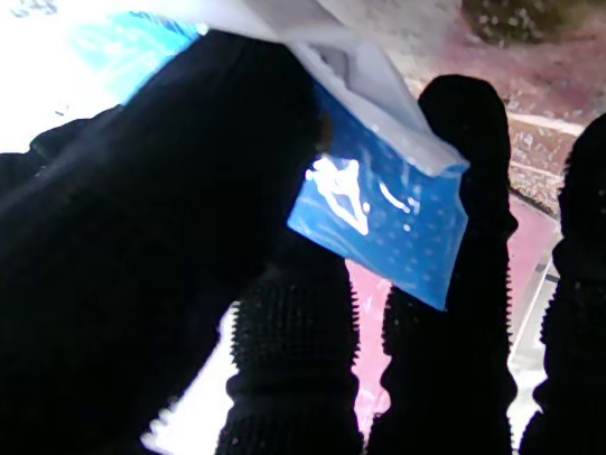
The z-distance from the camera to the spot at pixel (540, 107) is 0.109 metres.
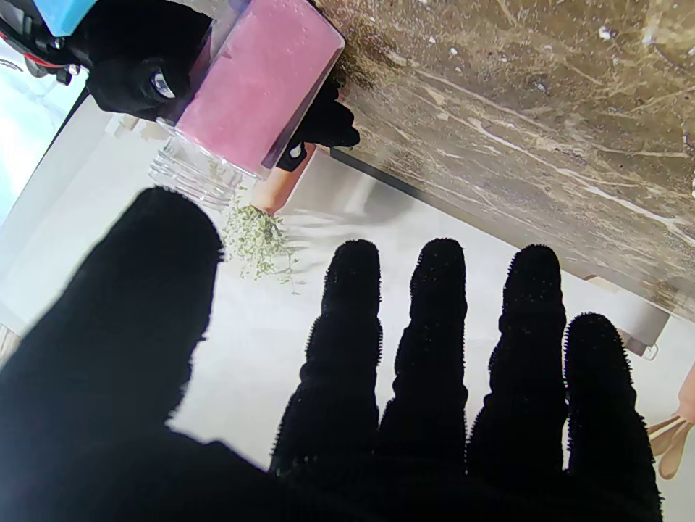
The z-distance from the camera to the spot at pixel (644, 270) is 0.329 metres.
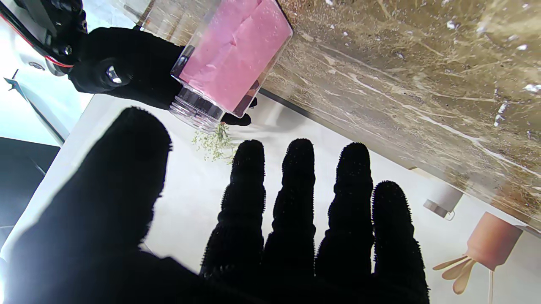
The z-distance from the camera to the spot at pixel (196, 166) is 0.765 metres.
